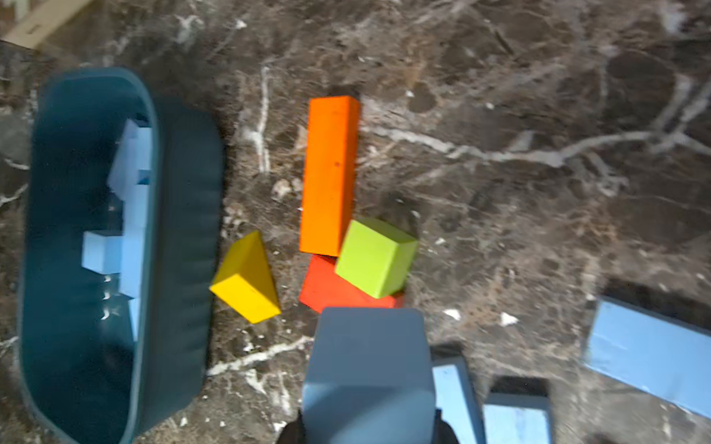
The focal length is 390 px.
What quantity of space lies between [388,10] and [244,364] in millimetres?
245

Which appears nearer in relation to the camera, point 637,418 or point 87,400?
point 637,418

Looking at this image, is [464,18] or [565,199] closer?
[565,199]

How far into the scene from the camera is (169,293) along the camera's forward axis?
0.840 feet

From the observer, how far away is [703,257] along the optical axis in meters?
0.160

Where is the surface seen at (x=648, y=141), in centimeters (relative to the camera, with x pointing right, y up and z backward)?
(12.9, 3.3, -16.8)

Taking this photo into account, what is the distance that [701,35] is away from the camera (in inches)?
6.23

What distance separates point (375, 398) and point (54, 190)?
35.3 centimetres

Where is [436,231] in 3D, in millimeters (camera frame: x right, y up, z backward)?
(45, -5, -217)

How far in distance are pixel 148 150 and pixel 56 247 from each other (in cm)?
12.8

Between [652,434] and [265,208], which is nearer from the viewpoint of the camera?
[652,434]

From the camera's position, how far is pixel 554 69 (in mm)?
186

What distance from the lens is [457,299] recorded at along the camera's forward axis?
212 millimetres

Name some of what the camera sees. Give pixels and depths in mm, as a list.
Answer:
- blue block (368, 396): 89 mm

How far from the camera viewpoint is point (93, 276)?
35.9cm

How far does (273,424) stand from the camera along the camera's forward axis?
0.912ft

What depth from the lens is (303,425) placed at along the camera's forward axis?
9.0cm

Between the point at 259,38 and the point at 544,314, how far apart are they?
0.249 m
